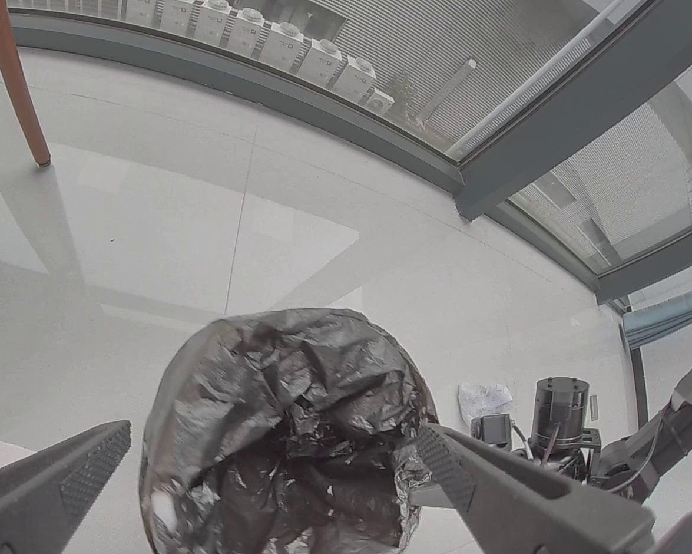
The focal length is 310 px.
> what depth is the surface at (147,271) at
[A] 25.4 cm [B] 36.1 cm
[B] 36.1 cm
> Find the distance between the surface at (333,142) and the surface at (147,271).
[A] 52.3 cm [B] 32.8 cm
[A] 52.3 cm
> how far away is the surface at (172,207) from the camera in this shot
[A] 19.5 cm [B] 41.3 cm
[B] 41.3 cm
